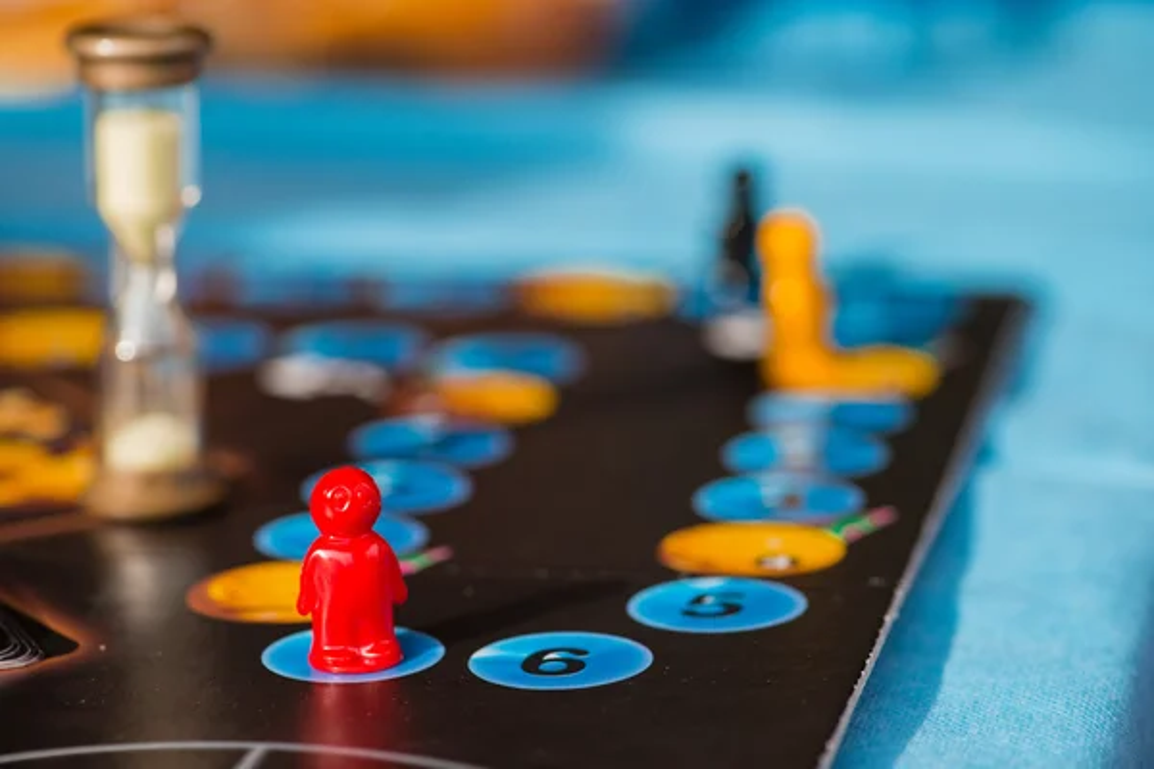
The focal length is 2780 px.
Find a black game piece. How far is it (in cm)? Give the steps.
Pixel: (741, 239)
Opposite edges: (743, 170), (747, 300)
Apparent size = sqrt((747 - 743)^2 + (300 - 170)^2) = 130 px
Physical size ≈ 2.8 cm
Depth = focal length * physical size / apparent size = 2780 * 2.8 / 130 = 59.9 cm
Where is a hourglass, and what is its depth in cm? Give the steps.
Pixel: (145, 264)
Opposite edges: (137, 22), (152, 518)
Apparent size = sqrt((152 - 137)^2 + (518 - 22)^2) = 496 px
Physical size ≈ 8.5 cm
Depth = focal length * physical size / apparent size = 2780 * 8.5 / 496 = 47.6 cm
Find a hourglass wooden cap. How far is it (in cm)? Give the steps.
Pixel: (139, 52)
Opposite edges: (74, 54), (206, 52)
Apparent size = sqrt((206 - 74)^2 + (54 - 52)^2) = 132 px
Physical size ≈ 2.2 cm
Depth = focal length * physical size / apparent size = 2780 * 2.2 / 132 = 46.3 cm
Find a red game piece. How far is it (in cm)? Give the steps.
Pixel: (351, 577)
Opposite edges: (343, 468), (356, 671)
Apparent size = sqrt((356 - 343)^2 + (671 - 468)^2) = 203 px
Physical size ≈ 3.0 cm
Depth = focal length * physical size / apparent size = 2780 * 3.0 / 203 = 41.1 cm
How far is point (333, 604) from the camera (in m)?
0.412
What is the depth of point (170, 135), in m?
0.475
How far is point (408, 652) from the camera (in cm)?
42.1
